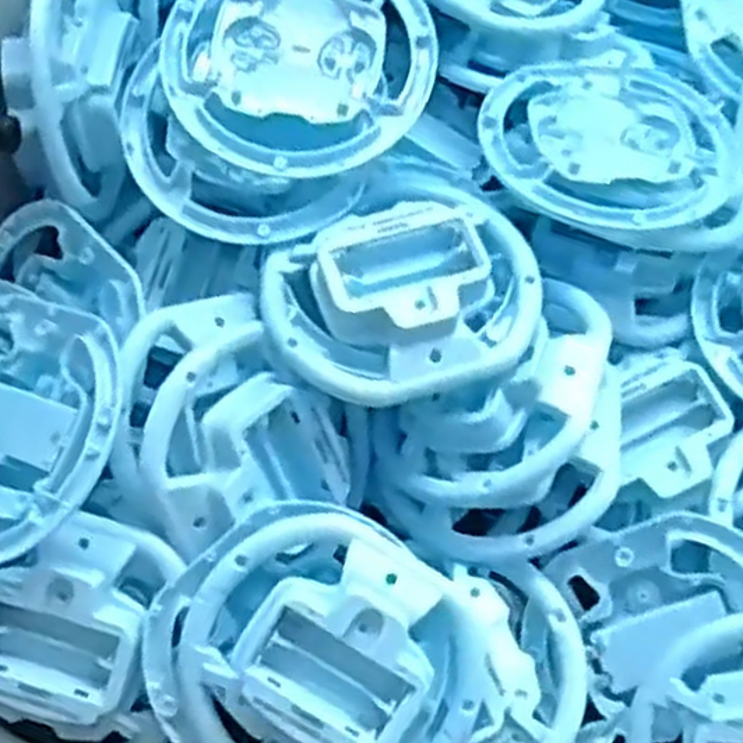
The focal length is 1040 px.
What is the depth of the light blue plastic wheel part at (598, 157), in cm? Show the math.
Edge pixels: (477, 139), (742, 170)
Physical size ≈ 11.1 cm
Size in pixels = √((742 - 477)² + (170 - 139)²) = 267 px
Distance from the camera = focal length · physical size / size in pixels = 1040 · 11.1 / 267 = 43.2 cm
